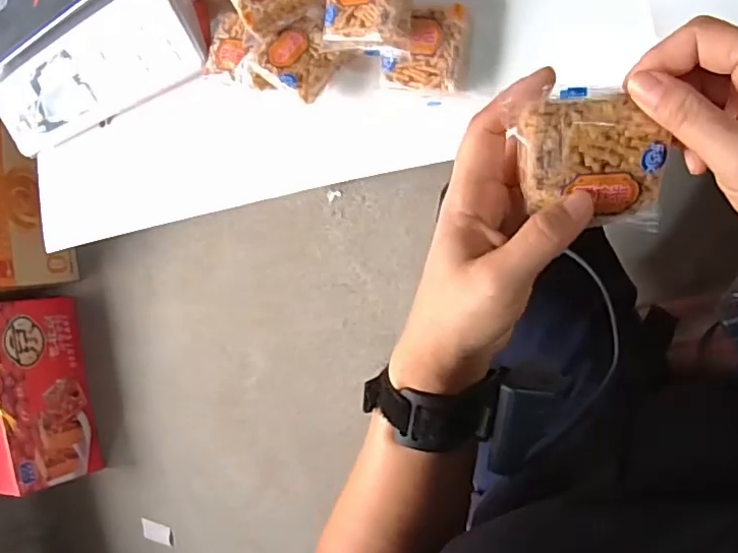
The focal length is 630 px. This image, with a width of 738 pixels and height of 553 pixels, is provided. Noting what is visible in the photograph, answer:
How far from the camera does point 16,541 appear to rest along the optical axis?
1296mm

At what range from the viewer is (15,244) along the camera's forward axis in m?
1.23

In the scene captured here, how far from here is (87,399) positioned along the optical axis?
54.52 inches

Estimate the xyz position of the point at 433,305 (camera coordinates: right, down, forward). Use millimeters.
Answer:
(31, 14, 300)

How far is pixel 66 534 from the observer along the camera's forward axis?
1.36 metres

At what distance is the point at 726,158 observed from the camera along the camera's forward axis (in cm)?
21.6

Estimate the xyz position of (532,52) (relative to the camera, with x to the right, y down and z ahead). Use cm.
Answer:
(12.6, -17.2, 44.9)

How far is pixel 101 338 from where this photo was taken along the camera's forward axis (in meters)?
1.36

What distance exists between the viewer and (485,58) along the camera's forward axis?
1.507 ft

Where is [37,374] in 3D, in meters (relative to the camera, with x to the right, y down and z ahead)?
(-0.742, 0.222, 1.253)

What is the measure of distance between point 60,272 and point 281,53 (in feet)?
3.60

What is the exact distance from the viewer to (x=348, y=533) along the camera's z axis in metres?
0.36

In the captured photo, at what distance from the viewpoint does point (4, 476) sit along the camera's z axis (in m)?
1.19
